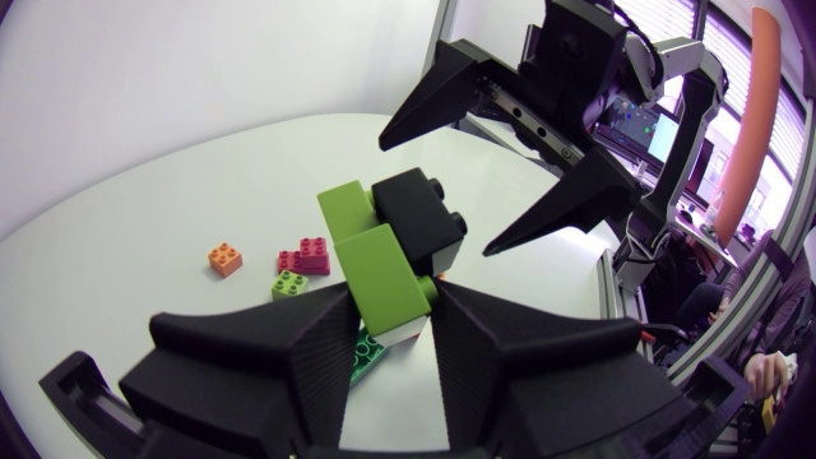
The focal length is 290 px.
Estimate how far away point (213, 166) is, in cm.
49.3
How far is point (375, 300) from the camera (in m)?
0.084
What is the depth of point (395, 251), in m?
0.091
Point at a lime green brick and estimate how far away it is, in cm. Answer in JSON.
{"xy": [389, 292], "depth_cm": 8.5}
